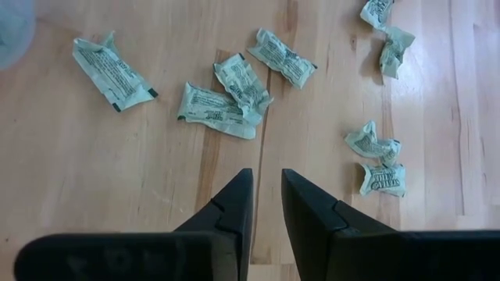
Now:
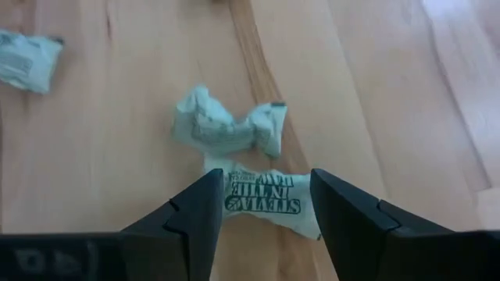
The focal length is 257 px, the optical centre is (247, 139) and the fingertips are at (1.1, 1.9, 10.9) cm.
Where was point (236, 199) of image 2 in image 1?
[376, 183]
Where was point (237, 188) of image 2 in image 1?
[377, 177]
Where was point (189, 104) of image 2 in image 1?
[367, 128]
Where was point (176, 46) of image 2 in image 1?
[355, 91]
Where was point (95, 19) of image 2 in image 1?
[322, 57]
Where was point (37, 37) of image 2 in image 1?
[305, 60]
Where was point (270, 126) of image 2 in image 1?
[396, 151]
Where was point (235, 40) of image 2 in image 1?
[380, 98]
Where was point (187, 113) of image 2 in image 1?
[365, 133]
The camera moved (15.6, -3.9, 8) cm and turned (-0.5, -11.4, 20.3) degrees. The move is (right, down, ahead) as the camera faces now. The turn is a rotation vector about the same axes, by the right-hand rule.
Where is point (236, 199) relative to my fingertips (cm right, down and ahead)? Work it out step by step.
In image 1: (376, 183)
Lens distortion: small
With the camera's turn undone = (376, 183) rotated by (0.5, 11.4, -20.3) degrees = (455, 123)
Parallax in x = 455 - 236 = 219 px
Pixels from centre = 455 - 247 = 208 px
Depth = (focal length × move right - pixels from centre × move ahead) / parallax = (257 × 15.6 - 208 × 8) / 219 = (4009.2 - 1664) / 219 = 2345.2 / 219 = 10.7 cm
Right of the camera = (x - centre x) × depth / focal length = (236 - 247) × 10.7 / 257 = -0.5 cm
Down from the camera = (y - centre y) × depth / focal length = (199 - 139) × 10.7 / 257 = 2.5 cm
From the fingertips = (right, down, depth) - fingertips = (-0.5, 2.5, 10.7) - (1.1, 1.9, 10.9) = (-1.6, 0.6, -0.2) cm
Is that point where the fingertips would close? yes
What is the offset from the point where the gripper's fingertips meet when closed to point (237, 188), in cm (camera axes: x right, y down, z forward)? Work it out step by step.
In image 1: (377, 177)
Lens distortion: small
With the camera's turn undone = (377, 177) rotated by (0.5, 11.4, -20.3) degrees = (454, 116)
Parallax in x = 454 - 237 = 217 px
Pixels from centre = 454 - 247 = 207 px
Depth = (focal length × move right - pixels from centre × move ahead) / parallax = (257 × 15.6 - 207 × 8) / 217 = (4009.2 - 1656) / 217 = 2353.2 / 217 = 10.8 cm
Right of the camera = (x - centre x) × depth / focal length = (237 - 247) × 10.8 / 257 = -0.4 cm
Down from the camera = (y - centre y) × depth / focal length = (188 - 139) × 10.8 / 257 = 2.1 cm
From the fingertips = (right, down, depth) - fingertips = (-0.4, 2.1, 10.8) - (1.1, 1.9, 10.9) = (-1.5, 0.2, -0.1) cm
Is that point where the fingertips would close? yes
